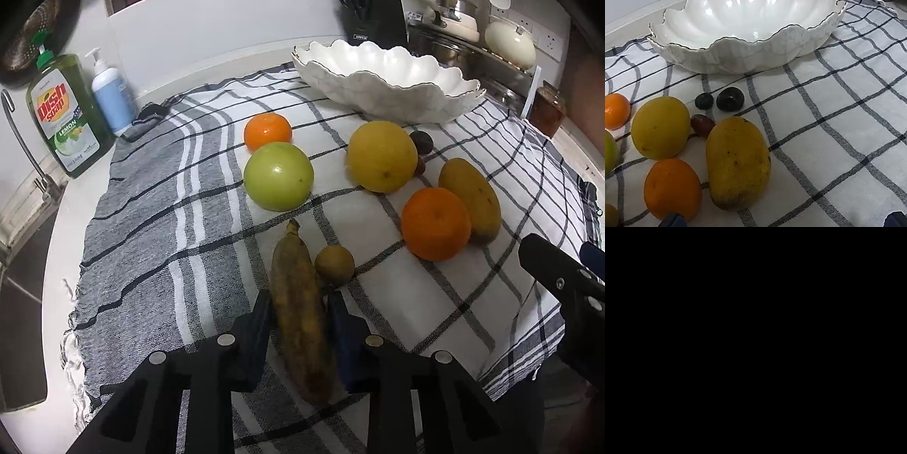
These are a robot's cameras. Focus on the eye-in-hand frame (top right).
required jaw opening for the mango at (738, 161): 4.8 cm.
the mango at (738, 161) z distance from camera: 16.5 cm.
